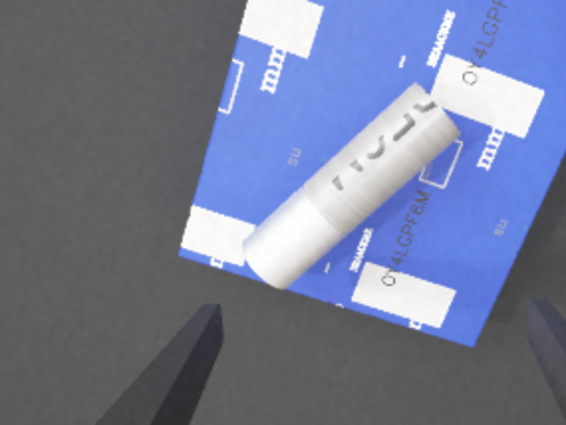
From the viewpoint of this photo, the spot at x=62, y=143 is 0.193m away.
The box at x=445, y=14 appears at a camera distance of 0.146m.
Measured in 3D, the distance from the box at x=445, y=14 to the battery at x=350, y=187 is 0.052m.
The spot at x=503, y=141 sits 0.154m from the camera.
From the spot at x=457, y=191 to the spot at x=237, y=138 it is 0.064m.
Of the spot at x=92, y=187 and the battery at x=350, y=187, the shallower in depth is the battery at x=350, y=187.
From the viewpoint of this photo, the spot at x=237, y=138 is 0.164m away.
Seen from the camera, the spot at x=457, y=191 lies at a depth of 0.160m.
